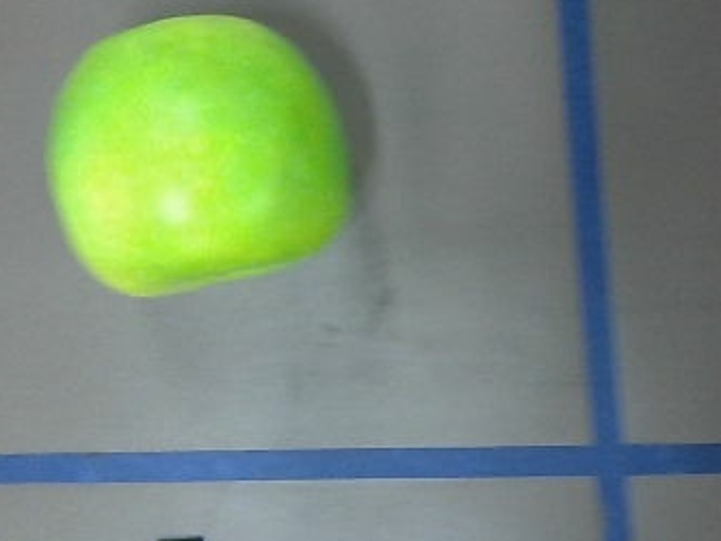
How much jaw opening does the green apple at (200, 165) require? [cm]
About 7.8 cm.
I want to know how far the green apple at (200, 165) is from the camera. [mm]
About 252 mm.
